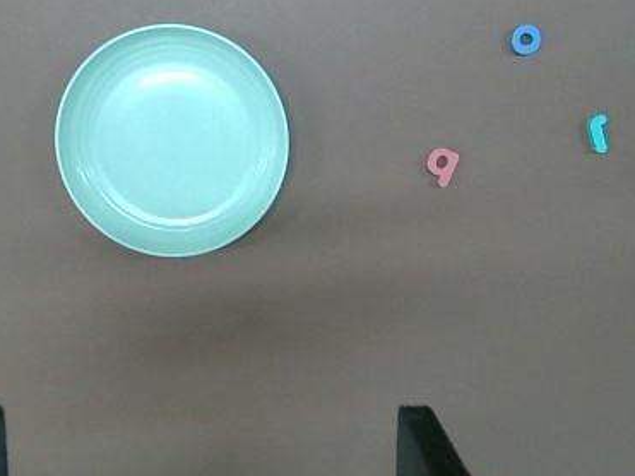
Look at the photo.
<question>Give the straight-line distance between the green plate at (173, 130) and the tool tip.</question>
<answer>43.0 centimetres</answer>
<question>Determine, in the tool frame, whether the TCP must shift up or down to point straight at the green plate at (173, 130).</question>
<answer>up</answer>
